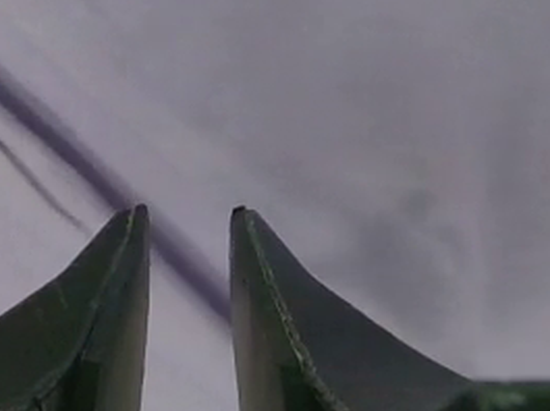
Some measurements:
1. how far behind the point at (299, 295), depth-wise, is the point at (173, 17)?
60 mm
2. i need the depth for the point at (470, 241)
187 mm
3. What's the depth of the point at (90, 331) in this frame?
92 mm
4. I'd like to know the distance between the point at (420, 231) and the point at (227, 202).
44 mm
5. What's the as-the-crow-flies distance from the point at (173, 17) to the point at (90, 331)?
90 mm
